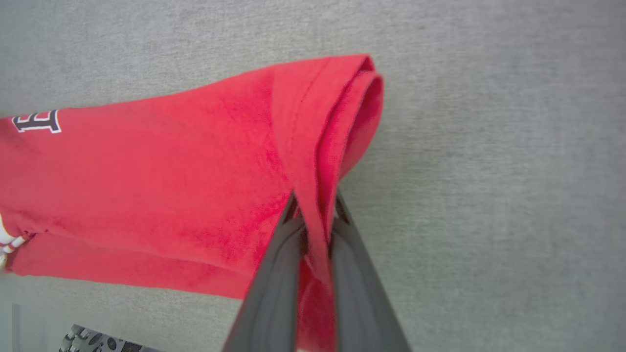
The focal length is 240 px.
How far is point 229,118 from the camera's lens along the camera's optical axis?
143 millimetres

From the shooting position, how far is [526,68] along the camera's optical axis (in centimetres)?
12.0

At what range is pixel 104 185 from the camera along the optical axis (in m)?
0.171

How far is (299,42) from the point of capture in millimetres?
144

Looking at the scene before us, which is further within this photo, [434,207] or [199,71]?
[199,71]

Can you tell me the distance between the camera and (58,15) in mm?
197

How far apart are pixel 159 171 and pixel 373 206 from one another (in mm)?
140

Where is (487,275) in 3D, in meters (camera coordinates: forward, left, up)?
(0.128, -0.095, -0.055)

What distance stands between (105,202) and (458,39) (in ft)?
0.832

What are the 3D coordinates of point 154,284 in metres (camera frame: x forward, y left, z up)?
(0.172, 0.115, -0.081)

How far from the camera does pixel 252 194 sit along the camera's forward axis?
147 mm

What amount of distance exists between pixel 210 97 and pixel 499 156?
0.537ft

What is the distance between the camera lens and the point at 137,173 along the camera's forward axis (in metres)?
0.163

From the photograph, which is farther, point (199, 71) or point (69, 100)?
point (69, 100)

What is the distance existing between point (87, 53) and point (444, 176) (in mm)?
274

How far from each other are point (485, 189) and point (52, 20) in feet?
1.194

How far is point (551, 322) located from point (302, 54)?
0.672 ft

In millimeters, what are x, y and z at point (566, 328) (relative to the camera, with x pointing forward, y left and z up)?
(120, -137, -84)

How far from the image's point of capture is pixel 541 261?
0.122 m

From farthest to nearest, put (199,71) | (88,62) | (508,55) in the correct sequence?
(88,62), (199,71), (508,55)

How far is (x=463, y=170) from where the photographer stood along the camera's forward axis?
0.127 meters

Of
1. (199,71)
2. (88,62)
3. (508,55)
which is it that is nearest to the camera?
(508,55)

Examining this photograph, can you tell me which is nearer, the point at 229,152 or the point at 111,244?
the point at 229,152
